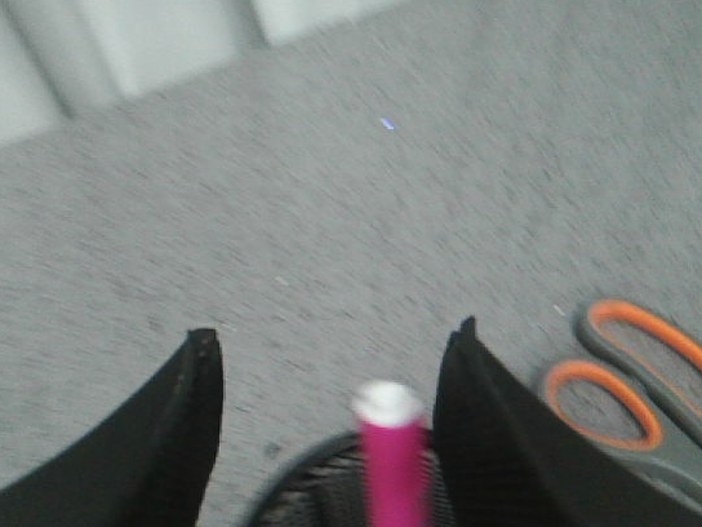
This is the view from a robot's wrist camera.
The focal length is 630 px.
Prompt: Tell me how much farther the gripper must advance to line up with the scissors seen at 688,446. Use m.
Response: 0.093 meters.

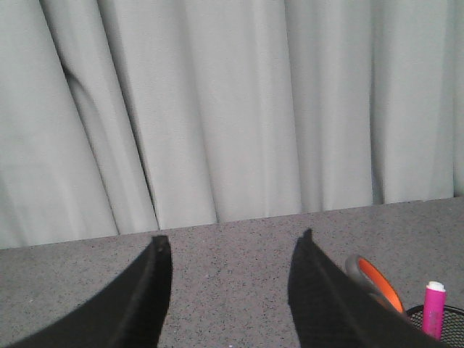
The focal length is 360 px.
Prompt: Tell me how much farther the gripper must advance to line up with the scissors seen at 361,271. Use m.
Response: 0.147 meters.

